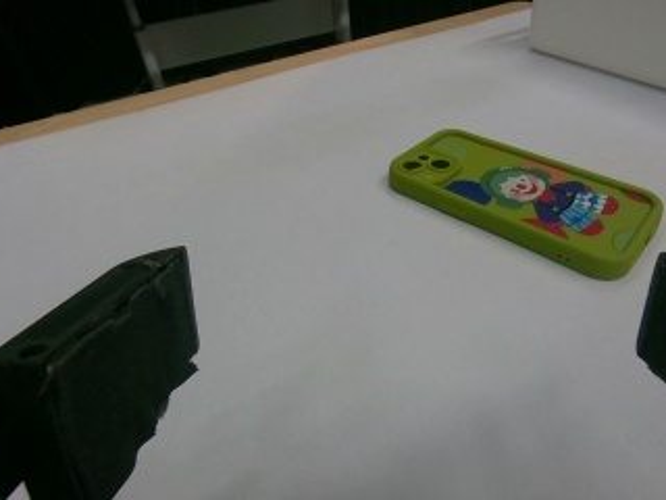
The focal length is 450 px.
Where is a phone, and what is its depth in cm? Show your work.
Pixel: (577, 215)
Edges: (401, 154), (646, 243)
Apparent span = √((646 − 401)² + (243 − 154)²) = 261 px
Physical span ≈ 15.1 cm
Depth = focal length × physical span ÷ apparent span = 450 × 15.1 ÷ 261 = 26.0 cm
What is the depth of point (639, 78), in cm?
39.7
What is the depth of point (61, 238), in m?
0.267
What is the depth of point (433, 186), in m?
0.271
